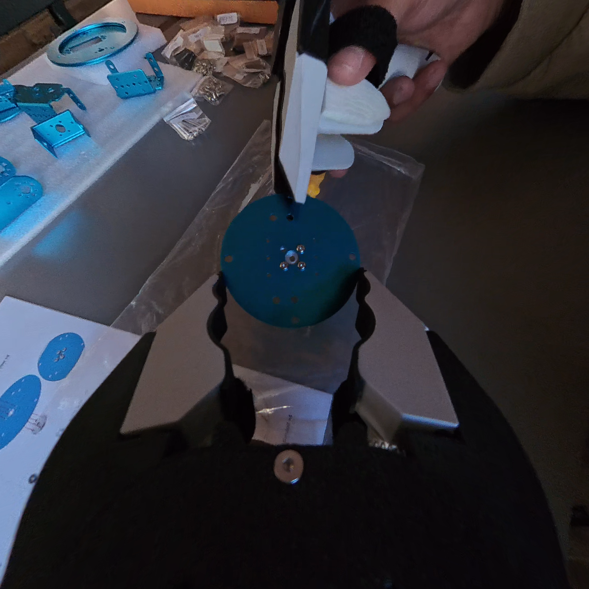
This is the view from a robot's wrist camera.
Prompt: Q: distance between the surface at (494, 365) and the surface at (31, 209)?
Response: about 418 mm

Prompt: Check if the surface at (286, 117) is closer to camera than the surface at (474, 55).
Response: yes

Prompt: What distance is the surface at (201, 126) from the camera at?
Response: about 267 mm

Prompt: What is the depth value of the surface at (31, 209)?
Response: about 246 mm

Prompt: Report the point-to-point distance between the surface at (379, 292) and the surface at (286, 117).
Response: about 99 mm

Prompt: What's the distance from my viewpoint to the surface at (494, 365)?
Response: about 155 mm

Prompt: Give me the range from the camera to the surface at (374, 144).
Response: about 236 mm

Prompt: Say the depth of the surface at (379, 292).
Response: about 111 mm

